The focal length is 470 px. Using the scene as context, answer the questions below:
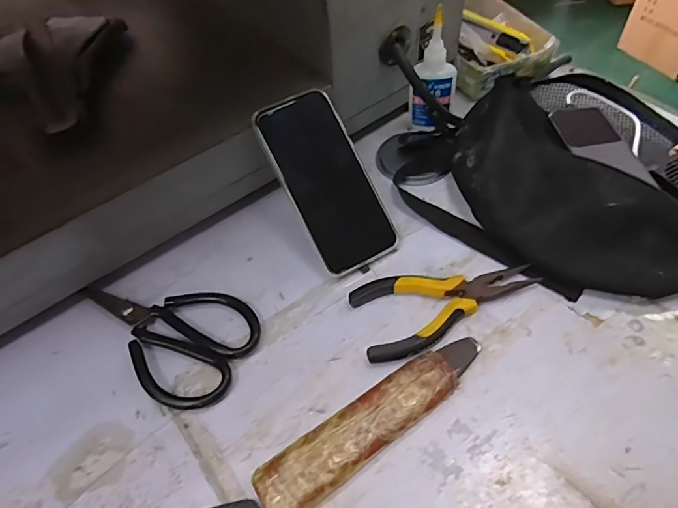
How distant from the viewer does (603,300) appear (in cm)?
38.7

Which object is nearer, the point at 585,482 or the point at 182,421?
the point at 585,482

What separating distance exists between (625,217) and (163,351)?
405 millimetres

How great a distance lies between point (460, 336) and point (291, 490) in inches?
6.82

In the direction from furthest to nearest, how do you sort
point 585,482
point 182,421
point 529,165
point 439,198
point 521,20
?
point 521,20, point 439,198, point 529,165, point 182,421, point 585,482

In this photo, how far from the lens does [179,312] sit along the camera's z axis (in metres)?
0.405

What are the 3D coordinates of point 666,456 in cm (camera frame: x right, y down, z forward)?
(22.1, 13.6, 31.4)

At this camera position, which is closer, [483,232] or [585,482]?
[585,482]

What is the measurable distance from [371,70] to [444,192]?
5.71 inches

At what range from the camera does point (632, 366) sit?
353 millimetres

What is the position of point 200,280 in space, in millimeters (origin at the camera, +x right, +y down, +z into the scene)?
(-127, 24, 429)

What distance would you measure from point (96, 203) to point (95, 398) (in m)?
0.158

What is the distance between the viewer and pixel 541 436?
327 mm

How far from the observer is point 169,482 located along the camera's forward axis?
331mm

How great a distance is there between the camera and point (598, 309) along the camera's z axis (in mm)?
382

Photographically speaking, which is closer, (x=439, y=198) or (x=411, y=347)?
(x=411, y=347)

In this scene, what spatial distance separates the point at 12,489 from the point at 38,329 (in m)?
0.132

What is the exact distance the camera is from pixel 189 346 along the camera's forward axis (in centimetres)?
38.8

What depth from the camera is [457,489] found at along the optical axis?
0.314m

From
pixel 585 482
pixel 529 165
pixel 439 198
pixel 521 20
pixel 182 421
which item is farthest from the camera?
pixel 521 20

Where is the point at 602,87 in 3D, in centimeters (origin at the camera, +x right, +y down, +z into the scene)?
(28.6, -18.0, 50.6)

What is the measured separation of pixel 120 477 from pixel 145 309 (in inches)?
5.26

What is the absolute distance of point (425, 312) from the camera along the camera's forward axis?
39.7 centimetres
